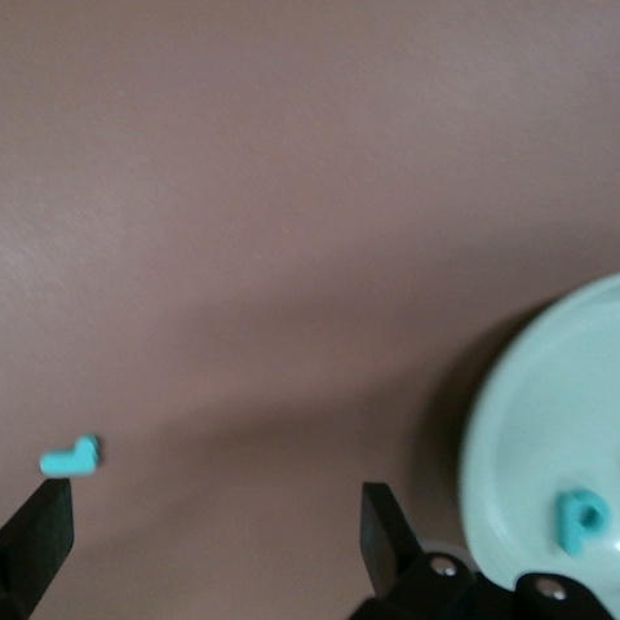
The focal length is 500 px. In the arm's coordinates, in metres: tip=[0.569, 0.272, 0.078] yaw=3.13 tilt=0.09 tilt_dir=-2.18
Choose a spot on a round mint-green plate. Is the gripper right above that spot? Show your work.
Round mint-green plate: at (567, 410)
Where the gripper would land: (222, 425)
Gap right in the picture ≈ 0.176 m
Gap up in the picture ≈ 0.004 m
Picture right, in the arm's axes = (cos(yaw), sin(yaw)) = (cos(3.13), sin(3.13)) = (-1.000, 0.012)
Picture up, in the arm's axes = (-sin(yaw), cos(yaw)) = (-0.012, -1.000)
Move = gap right · picture right + gap up · picture up = 0.176 · (-1.000, 0.012) + 0.004 · (-0.012, -1.000) = (-0.176, -0.002) m
Goal = tip + move = (0.569, 0.272) + (-0.176, -0.002) = (0.393, 0.270) m
Distance to move = √((-0.176)² + (-0.002)²) = 0.176 m
Lined up (within 0.02 m)? 0.176 ≥ 0.02, so no
